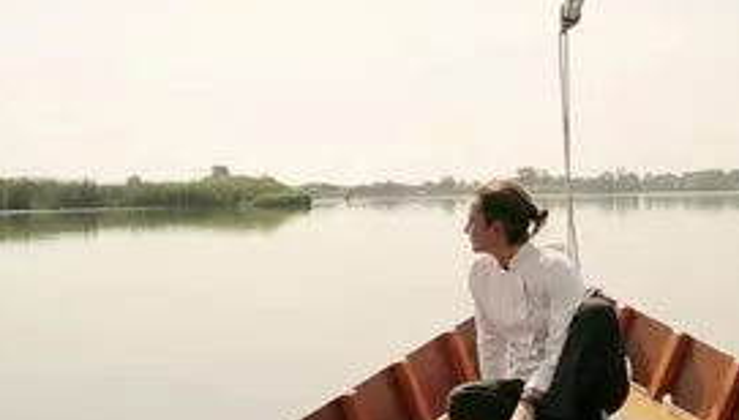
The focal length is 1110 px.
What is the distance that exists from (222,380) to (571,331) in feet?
38.2

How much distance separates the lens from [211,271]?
33.1 metres

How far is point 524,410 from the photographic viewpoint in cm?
342

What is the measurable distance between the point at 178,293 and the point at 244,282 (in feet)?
9.08

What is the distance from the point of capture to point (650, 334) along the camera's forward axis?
20.3ft

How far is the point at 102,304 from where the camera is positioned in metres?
24.3

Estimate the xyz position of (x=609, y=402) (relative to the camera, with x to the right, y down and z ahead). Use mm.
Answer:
(789, 633, 3563)

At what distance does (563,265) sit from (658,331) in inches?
106

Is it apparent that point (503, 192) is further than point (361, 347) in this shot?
No

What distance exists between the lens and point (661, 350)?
5927 millimetres

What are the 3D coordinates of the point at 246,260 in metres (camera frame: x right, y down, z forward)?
(-4.05, 1.72, 38.00)

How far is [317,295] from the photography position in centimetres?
2517

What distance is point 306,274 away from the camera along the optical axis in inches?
1245

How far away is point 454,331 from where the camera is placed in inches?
246

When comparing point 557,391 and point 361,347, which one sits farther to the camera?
point 361,347

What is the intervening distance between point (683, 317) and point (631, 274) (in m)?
10.4

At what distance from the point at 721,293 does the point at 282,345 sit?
33.7ft

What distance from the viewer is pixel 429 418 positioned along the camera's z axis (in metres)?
4.96

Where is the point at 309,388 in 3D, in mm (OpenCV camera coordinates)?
(-736, 2262, 14132)

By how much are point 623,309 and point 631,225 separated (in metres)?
72.2
